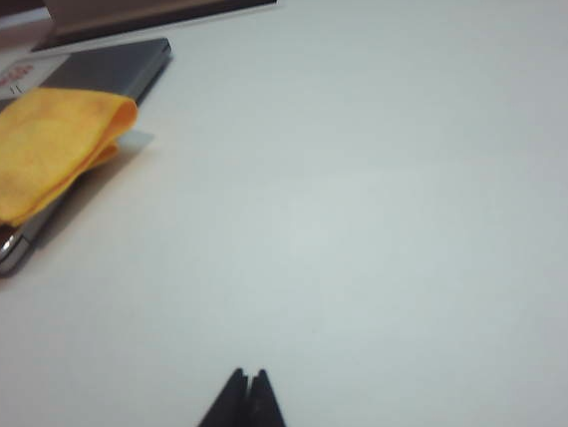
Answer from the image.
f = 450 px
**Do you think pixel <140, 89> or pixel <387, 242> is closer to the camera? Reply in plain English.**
That's pixel <387, 242>.

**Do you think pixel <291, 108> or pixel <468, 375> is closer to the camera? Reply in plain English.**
That's pixel <468, 375>.

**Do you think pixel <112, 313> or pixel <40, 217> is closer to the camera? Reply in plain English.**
That's pixel <112, 313>.

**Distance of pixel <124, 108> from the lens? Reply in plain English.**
Around 37.6 cm.

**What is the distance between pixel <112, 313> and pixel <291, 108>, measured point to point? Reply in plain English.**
Looks like 21.9 cm.

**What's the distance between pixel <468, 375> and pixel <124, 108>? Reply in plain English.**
roughly 31.8 cm

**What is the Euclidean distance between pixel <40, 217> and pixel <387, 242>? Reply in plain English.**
Approximately 25.5 cm.

